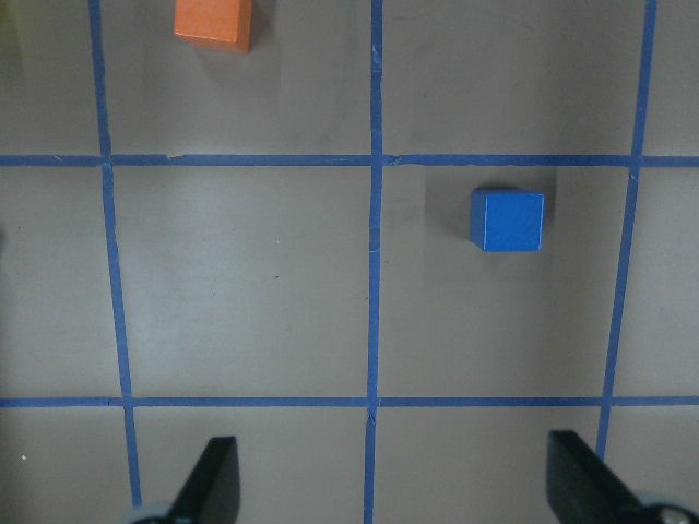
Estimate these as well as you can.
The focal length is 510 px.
The estimated depth of the point at (452,353) from the camera is 19.7 in.
The image puts the point at (666,364) at a depth of 19.9 in.
The real-world distance between the point at (680,138) and the point at (372,90) is approximately 11.1 in.
In camera coordinates, the point at (651,50) has a depth of 17.4 in.
The point at (544,245) sits 18.8 in from the camera.
